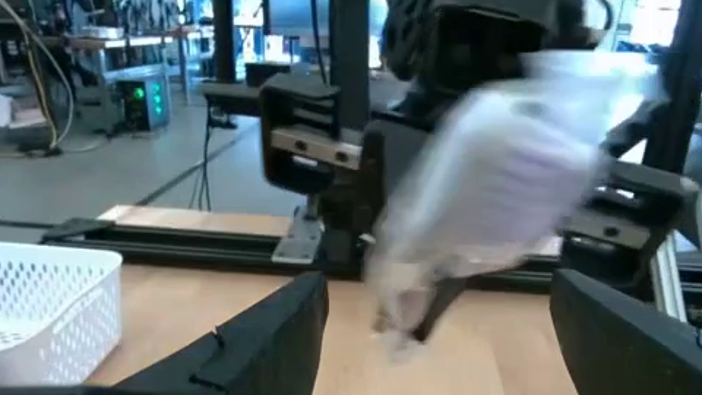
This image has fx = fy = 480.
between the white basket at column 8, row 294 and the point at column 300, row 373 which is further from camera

The white basket at column 8, row 294.

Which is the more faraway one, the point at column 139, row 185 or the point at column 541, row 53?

The point at column 139, row 185.

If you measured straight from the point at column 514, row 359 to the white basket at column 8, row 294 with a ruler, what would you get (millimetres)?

~495mm.

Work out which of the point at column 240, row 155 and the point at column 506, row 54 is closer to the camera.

The point at column 506, row 54.

